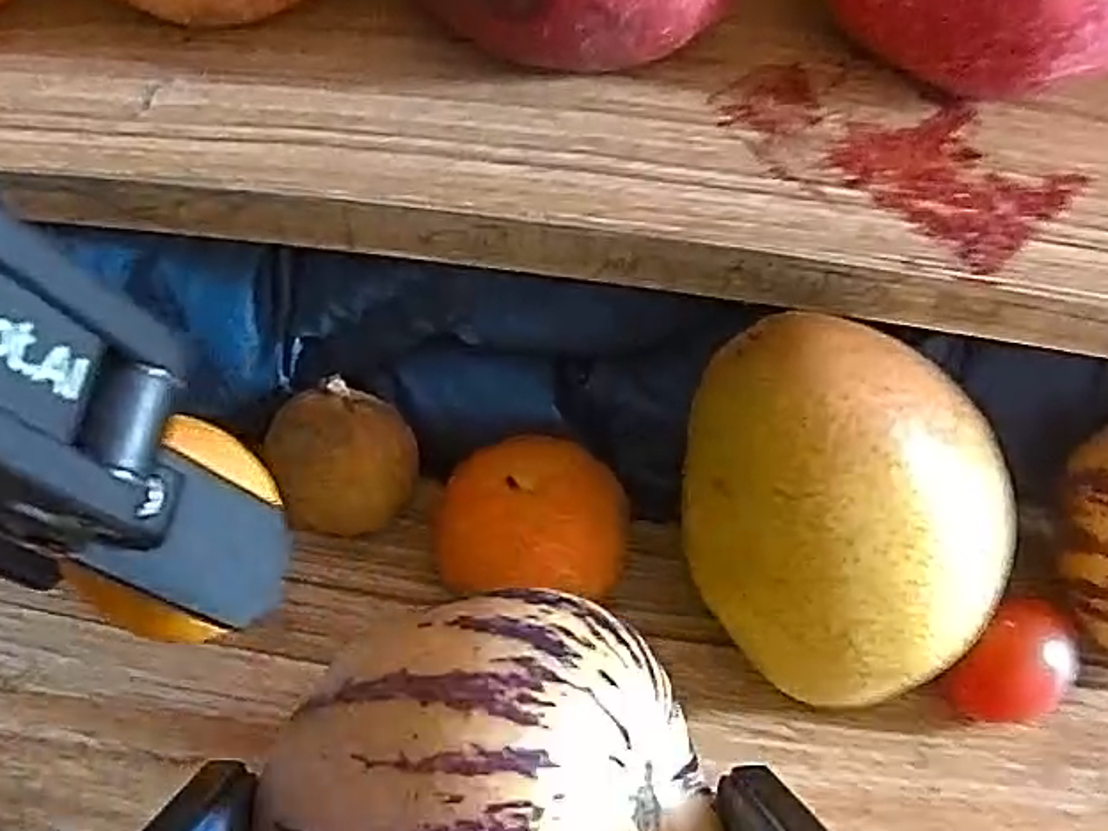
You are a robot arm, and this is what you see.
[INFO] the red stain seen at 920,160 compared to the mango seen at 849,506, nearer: mango
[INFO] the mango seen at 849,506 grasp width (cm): 5.4
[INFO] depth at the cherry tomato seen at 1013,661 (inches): 8.5
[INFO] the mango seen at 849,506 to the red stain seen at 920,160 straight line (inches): 2.9
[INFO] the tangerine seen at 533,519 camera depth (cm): 22.6
